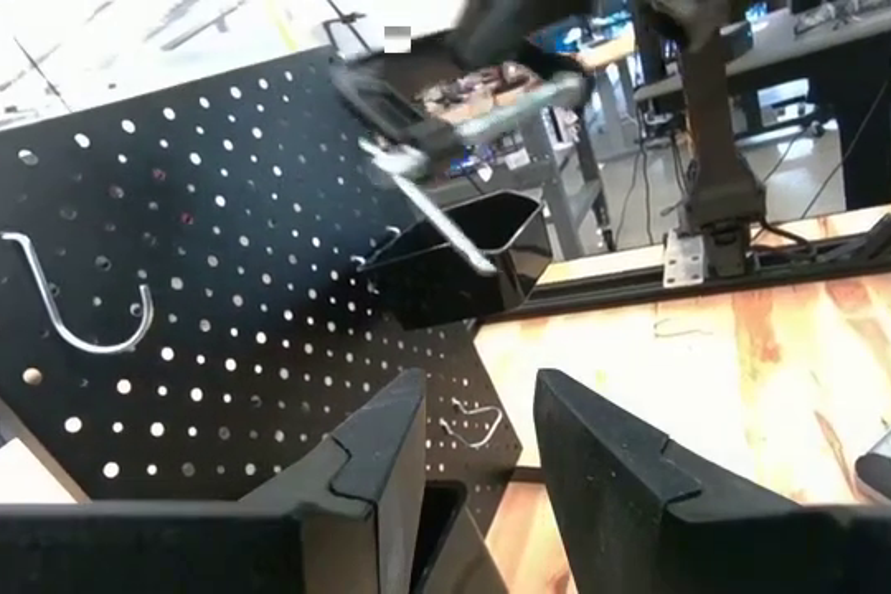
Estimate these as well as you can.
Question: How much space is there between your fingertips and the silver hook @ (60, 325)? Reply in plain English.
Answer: The Euclidean distance from the gripper fingertips to the silver hook @ (60, 325) is 20.3 centimetres.

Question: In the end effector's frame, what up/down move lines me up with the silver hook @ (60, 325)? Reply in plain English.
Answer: In the gripper's own frame, the vertical correction needed to align with the silver hook @ (60, 325) is 2.9 centimetres down.

